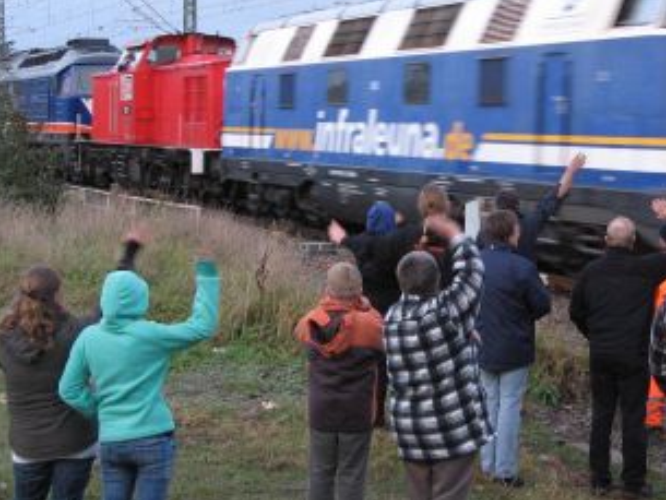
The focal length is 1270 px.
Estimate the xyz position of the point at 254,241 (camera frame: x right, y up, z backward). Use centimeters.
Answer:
(-102, 12, -1672)

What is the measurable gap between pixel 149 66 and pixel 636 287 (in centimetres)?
2198

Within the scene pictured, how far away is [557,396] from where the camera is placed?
10.7m

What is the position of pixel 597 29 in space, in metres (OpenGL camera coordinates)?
(2.78, 2.32, -13.16)

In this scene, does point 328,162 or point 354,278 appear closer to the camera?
point 354,278

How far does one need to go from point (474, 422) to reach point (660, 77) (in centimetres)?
708

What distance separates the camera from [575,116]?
1342 cm

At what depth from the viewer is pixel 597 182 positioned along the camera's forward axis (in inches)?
516

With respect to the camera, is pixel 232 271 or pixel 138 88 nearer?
pixel 232 271

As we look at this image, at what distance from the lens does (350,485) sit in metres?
6.74

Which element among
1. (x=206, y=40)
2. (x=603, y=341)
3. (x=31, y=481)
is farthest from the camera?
(x=206, y=40)

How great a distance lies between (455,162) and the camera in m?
15.7

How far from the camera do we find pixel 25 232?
17515mm

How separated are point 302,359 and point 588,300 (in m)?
4.36

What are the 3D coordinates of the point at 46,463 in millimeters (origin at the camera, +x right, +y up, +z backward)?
(-1364, -1022, -6245)

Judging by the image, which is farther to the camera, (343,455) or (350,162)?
(350,162)

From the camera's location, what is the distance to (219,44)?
2815cm

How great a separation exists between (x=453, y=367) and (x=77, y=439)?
1.81 metres

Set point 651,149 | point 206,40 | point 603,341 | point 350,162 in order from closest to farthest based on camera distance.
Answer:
point 603,341, point 651,149, point 350,162, point 206,40

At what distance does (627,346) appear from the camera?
7.81 meters

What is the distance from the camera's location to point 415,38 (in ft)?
55.1

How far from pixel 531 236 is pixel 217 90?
58.7 feet

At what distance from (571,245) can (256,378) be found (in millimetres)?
4414
